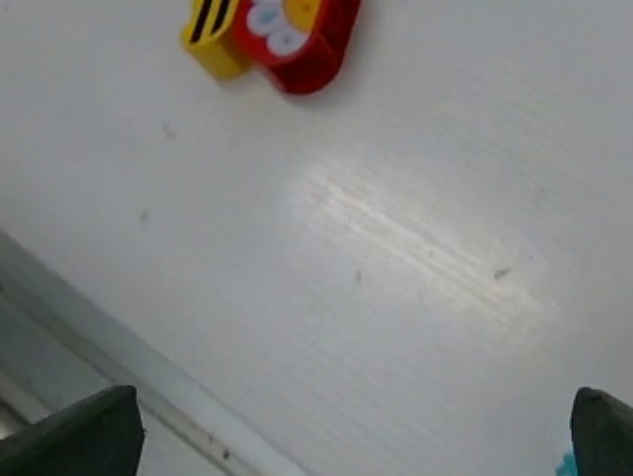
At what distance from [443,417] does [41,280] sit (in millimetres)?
198

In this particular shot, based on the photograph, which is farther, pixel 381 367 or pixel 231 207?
pixel 231 207

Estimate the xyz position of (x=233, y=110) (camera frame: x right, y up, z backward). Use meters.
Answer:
(-0.036, 0.055, -0.345)

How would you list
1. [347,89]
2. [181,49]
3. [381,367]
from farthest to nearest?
[181,49] > [347,89] > [381,367]

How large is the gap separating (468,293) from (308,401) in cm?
7.8

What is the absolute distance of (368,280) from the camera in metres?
0.31

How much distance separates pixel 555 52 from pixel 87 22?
0.22 m

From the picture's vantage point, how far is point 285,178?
1.081ft

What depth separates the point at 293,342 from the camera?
1.022 ft

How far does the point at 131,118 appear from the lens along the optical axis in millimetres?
361

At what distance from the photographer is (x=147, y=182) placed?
351mm

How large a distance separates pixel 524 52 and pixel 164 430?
21.9 centimetres

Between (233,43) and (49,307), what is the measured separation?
147 mm

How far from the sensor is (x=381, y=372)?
0.973ft

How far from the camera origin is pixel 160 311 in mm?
335

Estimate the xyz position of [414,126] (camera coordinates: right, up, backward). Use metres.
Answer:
(0.041, 0.046, -0.316)

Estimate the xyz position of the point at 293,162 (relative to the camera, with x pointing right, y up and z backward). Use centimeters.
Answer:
(-0.9, 3.2, -33.0)

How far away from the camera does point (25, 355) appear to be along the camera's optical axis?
0.36 m

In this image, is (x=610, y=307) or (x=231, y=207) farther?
(x=231, y=207)

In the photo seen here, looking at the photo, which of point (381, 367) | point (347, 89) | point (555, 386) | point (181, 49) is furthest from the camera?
point (181, 49)

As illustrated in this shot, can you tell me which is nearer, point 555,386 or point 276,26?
point 555,386

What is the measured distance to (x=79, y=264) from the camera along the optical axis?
35.3 centimetres
